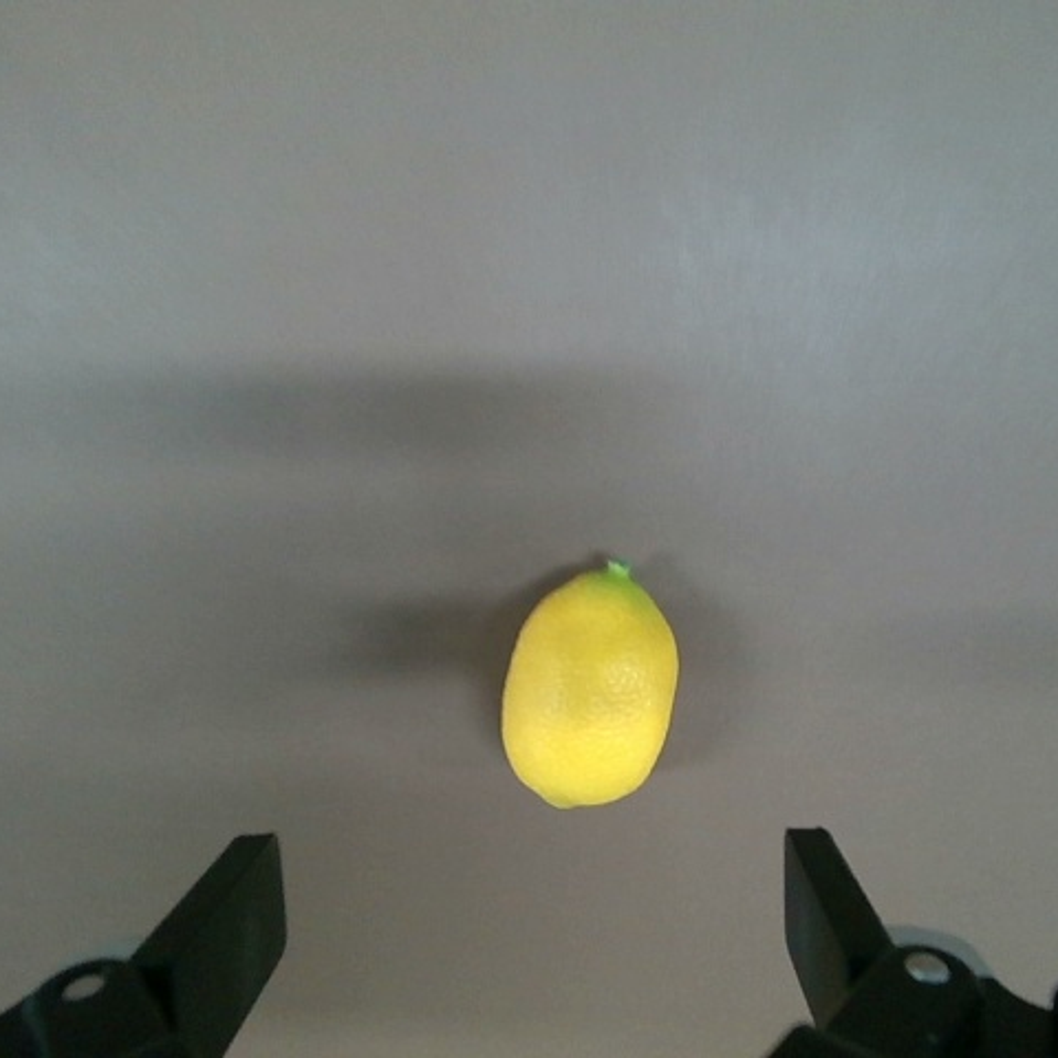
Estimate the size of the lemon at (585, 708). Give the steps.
Actual size: about 8.6 cm
Edges: (570, 805), (610, 563)
Apparent size = sqrt((610 - 570)^2 + (805 - 563)^2) = 245 px
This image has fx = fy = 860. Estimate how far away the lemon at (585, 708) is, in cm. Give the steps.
Depth = focal length * actual size / apparent size = 860 * 8.6 / 245 = 30.2 cm
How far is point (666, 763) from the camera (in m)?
0.35
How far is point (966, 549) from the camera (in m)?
0.32
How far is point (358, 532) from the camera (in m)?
0.33
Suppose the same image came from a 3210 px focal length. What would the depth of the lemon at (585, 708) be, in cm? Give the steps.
Depth = focal length * actual size / apparent size = 3210 * 8.6 / 245 = 112.7 cm
